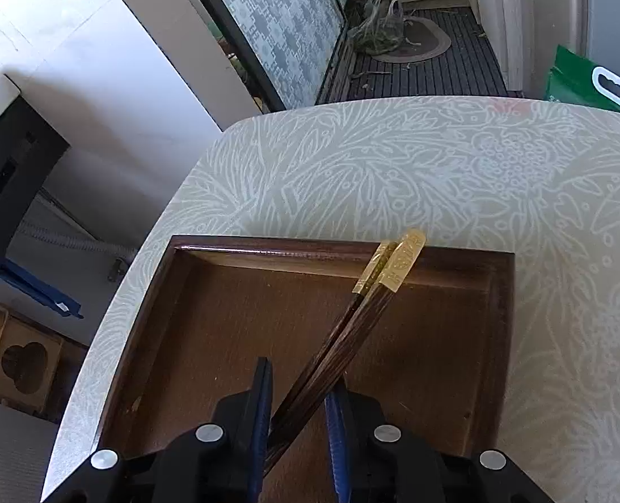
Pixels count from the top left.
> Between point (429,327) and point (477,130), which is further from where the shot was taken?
point (477,130)
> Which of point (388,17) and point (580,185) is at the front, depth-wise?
point (580,185)
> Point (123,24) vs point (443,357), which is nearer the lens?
point (443,357)
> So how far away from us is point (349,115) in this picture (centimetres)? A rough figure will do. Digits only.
24
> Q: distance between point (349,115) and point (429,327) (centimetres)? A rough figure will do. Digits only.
17
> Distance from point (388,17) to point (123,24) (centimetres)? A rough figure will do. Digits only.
121
